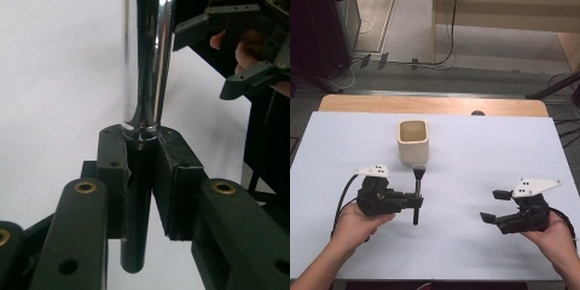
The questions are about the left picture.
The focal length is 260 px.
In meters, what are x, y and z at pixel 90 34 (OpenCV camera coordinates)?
(-0.068, -0.138, 0.318)

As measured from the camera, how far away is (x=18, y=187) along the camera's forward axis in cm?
16.2

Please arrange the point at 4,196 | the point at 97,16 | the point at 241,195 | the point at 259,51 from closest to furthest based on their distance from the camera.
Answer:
1. the point at 241,195
2. the point at 4,196
3. the point at 259,51
4. the point at 97,16

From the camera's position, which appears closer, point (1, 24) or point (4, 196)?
point (4, 196)

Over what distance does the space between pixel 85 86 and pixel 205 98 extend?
21.1 cm

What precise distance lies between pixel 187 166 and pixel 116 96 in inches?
8.44

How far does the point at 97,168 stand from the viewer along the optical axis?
7.7 centimetres

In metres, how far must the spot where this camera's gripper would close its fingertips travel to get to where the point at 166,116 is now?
0.21

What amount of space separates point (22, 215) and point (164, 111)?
0.21 meters

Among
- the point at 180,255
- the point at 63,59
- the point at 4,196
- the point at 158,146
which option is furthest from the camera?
the point at 63,59

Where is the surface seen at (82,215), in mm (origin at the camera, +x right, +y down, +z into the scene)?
(-15, 17, 61)

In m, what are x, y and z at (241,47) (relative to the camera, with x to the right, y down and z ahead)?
(0.105, -0.108, 0.306)

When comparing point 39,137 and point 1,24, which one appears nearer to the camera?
point 39,137

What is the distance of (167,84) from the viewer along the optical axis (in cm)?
36.2

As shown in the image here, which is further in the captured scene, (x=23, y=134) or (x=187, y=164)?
(x=23, y=134)

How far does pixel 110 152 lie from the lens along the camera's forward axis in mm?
85

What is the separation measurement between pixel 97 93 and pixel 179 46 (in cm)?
9.4

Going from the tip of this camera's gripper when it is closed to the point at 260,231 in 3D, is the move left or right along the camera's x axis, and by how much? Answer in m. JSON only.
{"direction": "right", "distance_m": 0.030}

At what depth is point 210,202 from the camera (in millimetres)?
70

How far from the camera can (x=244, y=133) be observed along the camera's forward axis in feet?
1.37

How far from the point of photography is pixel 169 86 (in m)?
0.36

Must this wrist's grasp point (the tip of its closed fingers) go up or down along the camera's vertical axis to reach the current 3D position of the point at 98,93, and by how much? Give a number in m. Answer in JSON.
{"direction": "up", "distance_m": 0.059}

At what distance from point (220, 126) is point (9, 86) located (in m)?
0.28

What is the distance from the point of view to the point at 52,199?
17.3 cm

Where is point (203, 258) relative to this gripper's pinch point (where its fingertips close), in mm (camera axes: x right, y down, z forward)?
(20, 24, -40)

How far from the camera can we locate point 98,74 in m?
0.28

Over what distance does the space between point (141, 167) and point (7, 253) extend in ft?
0.18
